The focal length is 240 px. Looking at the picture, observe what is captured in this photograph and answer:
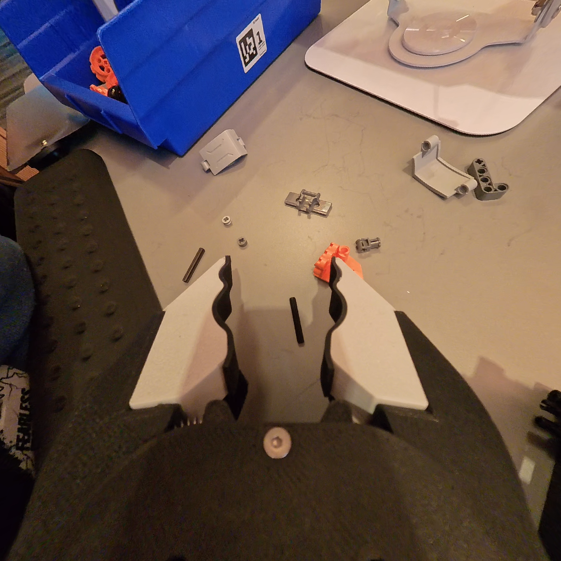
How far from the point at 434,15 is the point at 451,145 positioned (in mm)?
158

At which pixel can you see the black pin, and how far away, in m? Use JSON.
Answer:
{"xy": [193, 265], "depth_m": 0.192}

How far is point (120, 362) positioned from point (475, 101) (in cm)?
29.6

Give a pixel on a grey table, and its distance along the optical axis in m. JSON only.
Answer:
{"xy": [394, 288], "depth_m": 0.155}

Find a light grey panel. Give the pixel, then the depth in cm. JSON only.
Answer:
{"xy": [223, 151], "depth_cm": 21.8}

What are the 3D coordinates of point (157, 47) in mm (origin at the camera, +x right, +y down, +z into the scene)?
(-93, -178, 179)

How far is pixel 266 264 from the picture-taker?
0.182 meters

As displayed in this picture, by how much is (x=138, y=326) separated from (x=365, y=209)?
188mm

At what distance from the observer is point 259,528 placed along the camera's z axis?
0.128ft

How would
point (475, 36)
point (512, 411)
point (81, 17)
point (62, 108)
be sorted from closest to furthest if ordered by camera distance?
point (512, 411) → point (475, 36) → point (81, 17) → point (62, 108)

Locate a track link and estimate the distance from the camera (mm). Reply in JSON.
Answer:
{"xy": [308, 202], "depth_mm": 192}

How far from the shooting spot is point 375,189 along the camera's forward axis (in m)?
0.187

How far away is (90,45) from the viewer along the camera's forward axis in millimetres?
286

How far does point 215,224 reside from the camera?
8.16 inches

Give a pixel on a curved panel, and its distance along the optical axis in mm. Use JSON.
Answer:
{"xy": [440, 173], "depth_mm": 177}

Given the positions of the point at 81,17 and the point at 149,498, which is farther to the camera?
the point at 81,17

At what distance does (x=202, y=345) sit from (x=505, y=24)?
0.364 metres

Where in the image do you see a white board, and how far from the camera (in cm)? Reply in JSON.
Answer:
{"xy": [440, 91], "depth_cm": 20.5}

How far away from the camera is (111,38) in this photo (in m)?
0.156

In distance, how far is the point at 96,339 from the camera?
164 mm

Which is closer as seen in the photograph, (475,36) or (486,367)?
(486,367)

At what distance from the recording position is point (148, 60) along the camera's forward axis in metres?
0.180

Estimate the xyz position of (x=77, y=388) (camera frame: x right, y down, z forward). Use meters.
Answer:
(-0.132, 0.070, 0.153)
